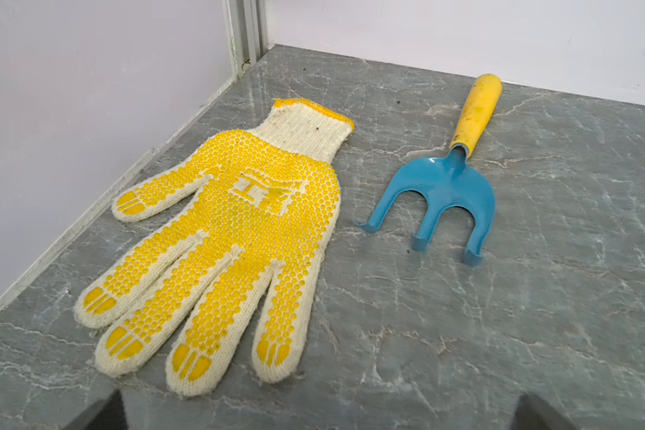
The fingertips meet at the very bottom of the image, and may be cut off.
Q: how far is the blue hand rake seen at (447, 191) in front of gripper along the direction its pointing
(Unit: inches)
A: Approximately 7.2in.
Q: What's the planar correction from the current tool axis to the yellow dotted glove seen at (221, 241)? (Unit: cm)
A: 5.5cm to the left, 5.0cm down.
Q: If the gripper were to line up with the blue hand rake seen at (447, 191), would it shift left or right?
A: Right.
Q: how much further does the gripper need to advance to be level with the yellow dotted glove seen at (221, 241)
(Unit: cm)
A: Approximately 15.1cm.
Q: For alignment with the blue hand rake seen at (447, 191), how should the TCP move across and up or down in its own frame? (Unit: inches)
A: 3.8in to the right, 1.3in down.
